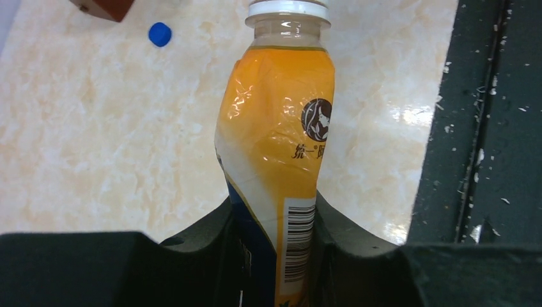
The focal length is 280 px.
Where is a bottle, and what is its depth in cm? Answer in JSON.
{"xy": [275, 107], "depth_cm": 8.2}
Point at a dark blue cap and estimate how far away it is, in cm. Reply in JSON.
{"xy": [160, 31], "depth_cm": 36.3}
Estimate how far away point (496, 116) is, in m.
0.23
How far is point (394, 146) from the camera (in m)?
0.26
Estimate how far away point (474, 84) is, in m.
0.25
